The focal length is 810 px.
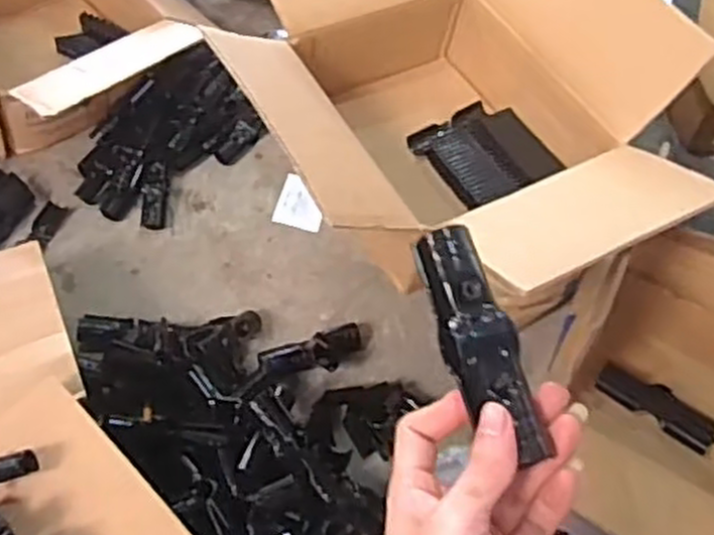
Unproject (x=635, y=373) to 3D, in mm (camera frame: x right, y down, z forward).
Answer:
(332, 125, 1032)

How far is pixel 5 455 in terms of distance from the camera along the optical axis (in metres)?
0.715

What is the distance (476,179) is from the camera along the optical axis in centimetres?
101.4

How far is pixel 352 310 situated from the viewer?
1.061 metres

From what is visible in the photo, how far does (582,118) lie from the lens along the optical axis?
99.3 centimetres

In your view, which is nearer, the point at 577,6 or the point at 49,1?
the point at 577,6

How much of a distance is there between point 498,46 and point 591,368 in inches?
16.43

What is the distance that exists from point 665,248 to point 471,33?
36.7cm

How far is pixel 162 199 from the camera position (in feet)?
3.689

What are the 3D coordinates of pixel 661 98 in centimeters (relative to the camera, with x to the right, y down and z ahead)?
(33.0, -18.7, 91.4)

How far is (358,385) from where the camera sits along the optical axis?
0.979m

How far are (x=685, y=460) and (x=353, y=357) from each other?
1.258ft

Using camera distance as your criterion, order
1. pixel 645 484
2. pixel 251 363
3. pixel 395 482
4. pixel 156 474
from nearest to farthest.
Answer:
1. pixel 395 482
2. pixel 645 484
3. pixel 156 474
4. pixel 251 363

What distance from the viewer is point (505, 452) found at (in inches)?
15.56

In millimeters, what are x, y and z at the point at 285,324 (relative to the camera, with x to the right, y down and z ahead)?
(-93, 73, 1044)

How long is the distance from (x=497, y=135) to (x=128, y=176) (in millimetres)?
513

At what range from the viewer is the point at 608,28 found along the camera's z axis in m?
0.944

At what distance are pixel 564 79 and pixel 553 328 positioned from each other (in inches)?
11.98

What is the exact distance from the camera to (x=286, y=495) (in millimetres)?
847

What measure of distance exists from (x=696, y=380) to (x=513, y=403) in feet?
2.242

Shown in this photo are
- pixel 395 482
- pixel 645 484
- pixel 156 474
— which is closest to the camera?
pixel 395 482

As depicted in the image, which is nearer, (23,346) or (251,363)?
(23,346)

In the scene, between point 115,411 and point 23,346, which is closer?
point 23,346
